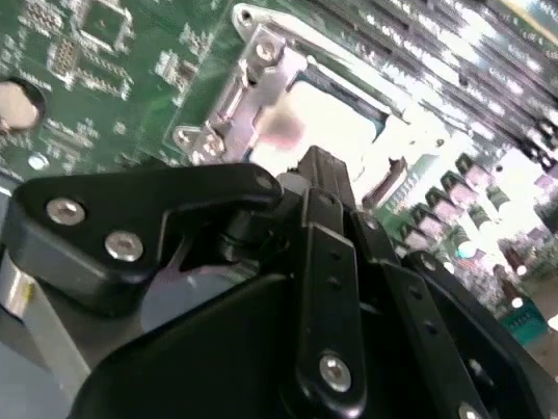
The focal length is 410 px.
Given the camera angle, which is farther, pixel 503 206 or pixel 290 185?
pixel 503 206

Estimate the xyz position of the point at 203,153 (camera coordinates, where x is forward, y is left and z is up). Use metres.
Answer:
(0.177, 0.032, 0.024)

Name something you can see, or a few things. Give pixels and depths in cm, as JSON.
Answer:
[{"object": "cpu", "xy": [325, 119], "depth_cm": 16.3}]

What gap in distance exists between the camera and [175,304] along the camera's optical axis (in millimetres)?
195

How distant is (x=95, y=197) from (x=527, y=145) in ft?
0.540

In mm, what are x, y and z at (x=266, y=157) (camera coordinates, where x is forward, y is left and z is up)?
(173, 5, 22)

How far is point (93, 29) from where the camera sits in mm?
157

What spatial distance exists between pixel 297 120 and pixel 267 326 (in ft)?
0.348

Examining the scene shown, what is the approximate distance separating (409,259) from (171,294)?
121mm

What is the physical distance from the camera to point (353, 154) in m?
0.170

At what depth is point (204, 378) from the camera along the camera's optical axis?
0.061 m

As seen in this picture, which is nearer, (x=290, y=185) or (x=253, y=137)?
(x=290, y=185)

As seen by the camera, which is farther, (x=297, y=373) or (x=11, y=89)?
(x=11, y=89)

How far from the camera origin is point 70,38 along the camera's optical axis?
159 millimetres

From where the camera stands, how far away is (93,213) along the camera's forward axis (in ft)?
0.247

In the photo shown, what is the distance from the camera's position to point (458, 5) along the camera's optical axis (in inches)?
5.60

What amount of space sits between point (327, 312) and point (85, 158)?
15.4cm

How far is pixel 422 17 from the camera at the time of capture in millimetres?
145
